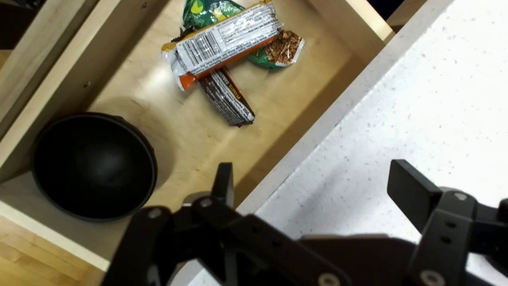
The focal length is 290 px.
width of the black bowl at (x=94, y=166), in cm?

Maybe 12.2 centimeters.

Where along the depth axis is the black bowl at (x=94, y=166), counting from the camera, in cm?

I'd estimate 34.5 centimeters.

